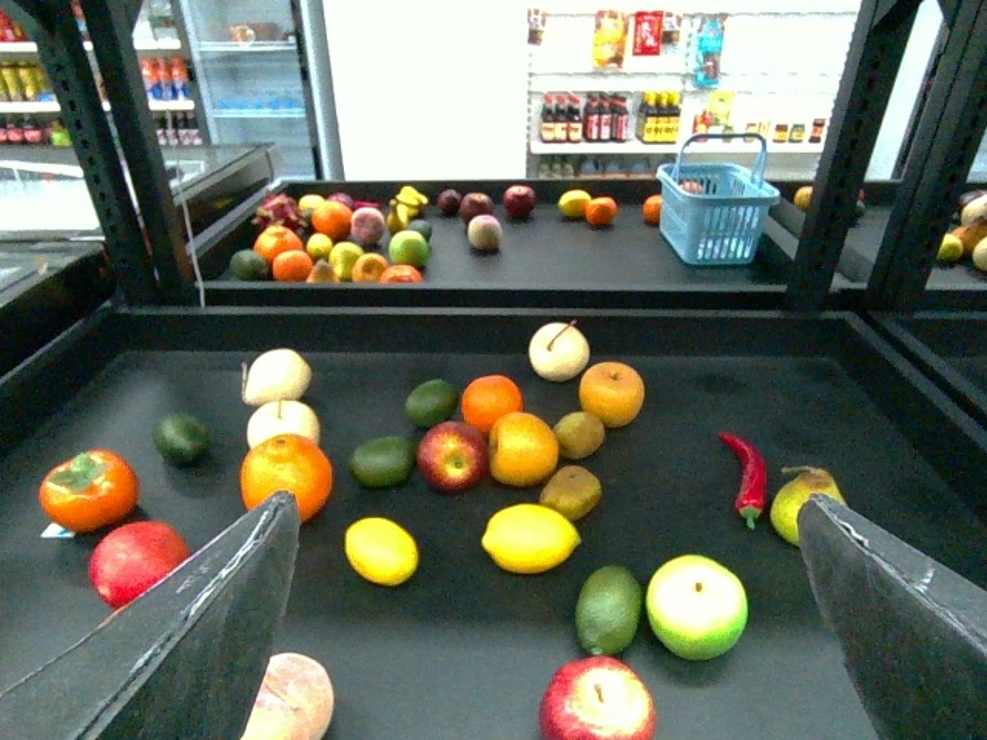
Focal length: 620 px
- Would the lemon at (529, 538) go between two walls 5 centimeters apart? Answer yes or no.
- No
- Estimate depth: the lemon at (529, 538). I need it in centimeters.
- 60.3 centimeters
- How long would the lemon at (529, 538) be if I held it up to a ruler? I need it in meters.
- 0.097 meters
